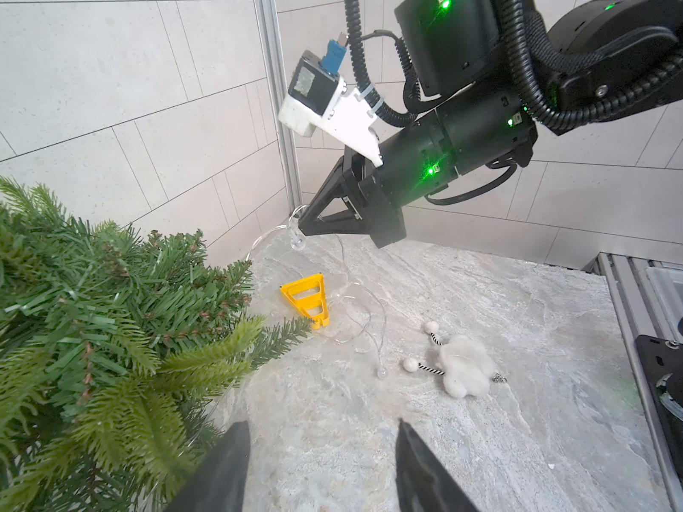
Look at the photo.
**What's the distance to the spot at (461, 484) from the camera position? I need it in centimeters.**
Estimated at 32.8 cm.

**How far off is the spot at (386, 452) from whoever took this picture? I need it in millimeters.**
354 mm, roughly.

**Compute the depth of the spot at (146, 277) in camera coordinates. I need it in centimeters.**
I'd say 17.7 cm.

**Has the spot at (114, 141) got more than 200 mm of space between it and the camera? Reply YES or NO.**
YES

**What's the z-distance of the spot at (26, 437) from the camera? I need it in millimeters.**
Maybe 112 mm.

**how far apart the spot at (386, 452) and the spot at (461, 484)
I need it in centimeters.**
I get 8.7 cm.

